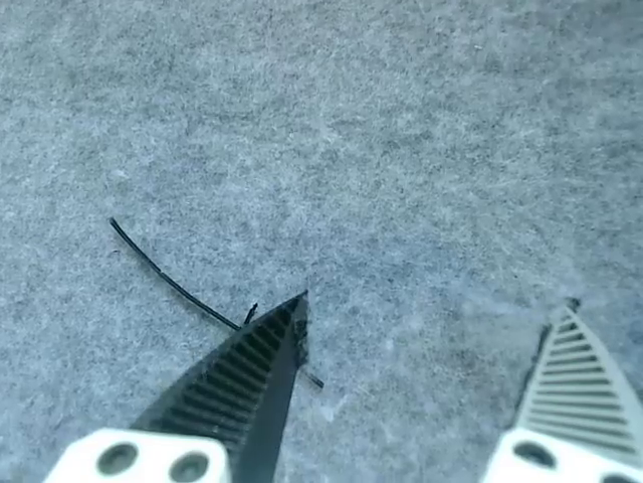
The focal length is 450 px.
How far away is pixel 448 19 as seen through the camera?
0.18m

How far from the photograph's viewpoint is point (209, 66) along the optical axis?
0.647 ft

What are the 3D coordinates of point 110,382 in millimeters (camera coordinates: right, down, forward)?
(-82, 55, 177)

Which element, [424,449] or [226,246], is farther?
[226,246]

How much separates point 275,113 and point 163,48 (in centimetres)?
6.5

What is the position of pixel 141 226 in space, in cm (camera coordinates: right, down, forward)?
(-7.5, -0.6, 18.8)

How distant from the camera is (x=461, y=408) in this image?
14.9 cm

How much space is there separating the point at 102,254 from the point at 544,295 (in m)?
0.17

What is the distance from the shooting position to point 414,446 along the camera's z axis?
0.15 metres

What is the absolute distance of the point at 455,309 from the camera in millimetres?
156

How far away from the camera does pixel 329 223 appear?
172 millimetres

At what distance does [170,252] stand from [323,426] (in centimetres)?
8.9

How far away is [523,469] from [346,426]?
0.315ft

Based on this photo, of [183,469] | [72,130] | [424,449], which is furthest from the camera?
[72,130]

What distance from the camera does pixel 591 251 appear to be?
151 millimetres

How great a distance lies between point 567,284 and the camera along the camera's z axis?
151 mm

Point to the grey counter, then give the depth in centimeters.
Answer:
[301, 121], 18.3 centimeters

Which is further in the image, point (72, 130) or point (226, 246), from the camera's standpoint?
point (72, 130)
